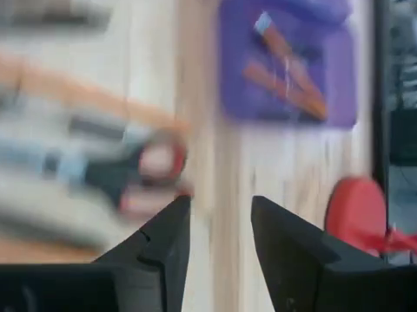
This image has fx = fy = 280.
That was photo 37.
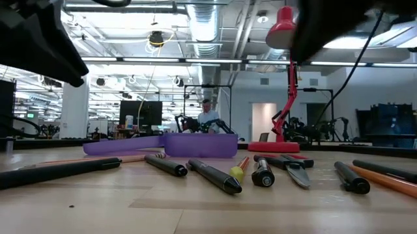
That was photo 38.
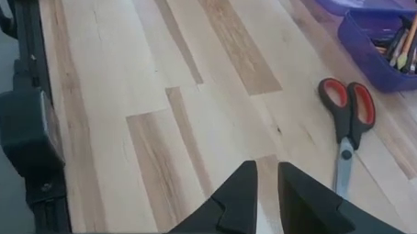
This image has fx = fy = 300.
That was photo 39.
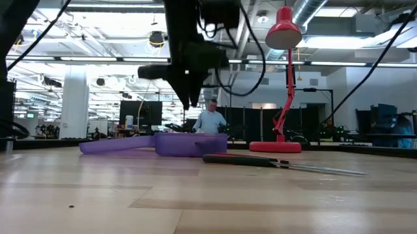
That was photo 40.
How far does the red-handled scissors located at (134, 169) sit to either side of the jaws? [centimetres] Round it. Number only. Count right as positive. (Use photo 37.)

-6

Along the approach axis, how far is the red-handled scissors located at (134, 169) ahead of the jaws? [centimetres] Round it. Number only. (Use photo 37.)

11

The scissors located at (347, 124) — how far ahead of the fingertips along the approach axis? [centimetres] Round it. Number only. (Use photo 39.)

22

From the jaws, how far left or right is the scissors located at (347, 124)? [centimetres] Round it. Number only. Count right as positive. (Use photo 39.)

+11

